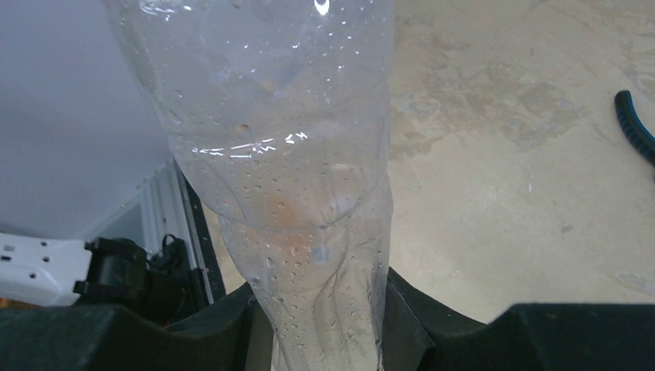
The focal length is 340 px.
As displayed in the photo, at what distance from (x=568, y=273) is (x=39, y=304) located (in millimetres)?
517

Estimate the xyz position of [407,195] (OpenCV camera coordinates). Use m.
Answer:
(0.090, 0.007, 0.410)

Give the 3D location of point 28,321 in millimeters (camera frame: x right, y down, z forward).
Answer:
(-30, 13, 33)

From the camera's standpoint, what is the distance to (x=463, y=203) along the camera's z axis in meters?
0.374

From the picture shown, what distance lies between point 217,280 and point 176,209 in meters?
0.184

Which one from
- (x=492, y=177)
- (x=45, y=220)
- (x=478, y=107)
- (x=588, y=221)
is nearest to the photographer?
(x=588, y=221)

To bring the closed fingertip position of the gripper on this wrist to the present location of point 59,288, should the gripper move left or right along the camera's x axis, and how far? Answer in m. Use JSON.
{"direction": "left", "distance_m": 0.274}

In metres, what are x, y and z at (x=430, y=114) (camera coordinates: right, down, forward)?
(0.131, -0.100, 0.450)

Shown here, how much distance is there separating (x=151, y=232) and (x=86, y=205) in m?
0.171

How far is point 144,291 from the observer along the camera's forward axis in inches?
15.92

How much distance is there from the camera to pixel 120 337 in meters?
0.033

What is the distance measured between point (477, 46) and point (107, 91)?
565 mm

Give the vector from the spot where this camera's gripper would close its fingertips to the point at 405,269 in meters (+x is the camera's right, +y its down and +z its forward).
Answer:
(0.081, 0.052, 0.223)

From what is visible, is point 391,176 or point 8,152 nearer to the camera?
point 391,176

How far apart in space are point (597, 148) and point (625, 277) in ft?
0.429

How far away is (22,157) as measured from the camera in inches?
21.04

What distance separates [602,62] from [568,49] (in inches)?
1.69

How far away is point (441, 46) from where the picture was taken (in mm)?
498

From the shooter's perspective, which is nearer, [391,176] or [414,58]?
[391,176]

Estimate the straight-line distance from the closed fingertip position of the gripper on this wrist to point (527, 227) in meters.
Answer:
0.272

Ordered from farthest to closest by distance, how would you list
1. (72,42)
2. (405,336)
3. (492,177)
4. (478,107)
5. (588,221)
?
(72,42)
(478,107)
(492,177)
(588,221)
(405,336)

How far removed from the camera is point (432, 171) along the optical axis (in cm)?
41.0

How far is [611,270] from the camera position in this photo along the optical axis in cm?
28.9

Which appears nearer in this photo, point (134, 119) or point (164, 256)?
point (164, 256)

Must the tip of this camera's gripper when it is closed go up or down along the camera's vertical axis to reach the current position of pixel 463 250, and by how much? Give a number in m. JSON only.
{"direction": "down", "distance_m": 0.028}

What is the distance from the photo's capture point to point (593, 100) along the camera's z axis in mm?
362

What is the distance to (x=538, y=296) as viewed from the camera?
0.996 ft
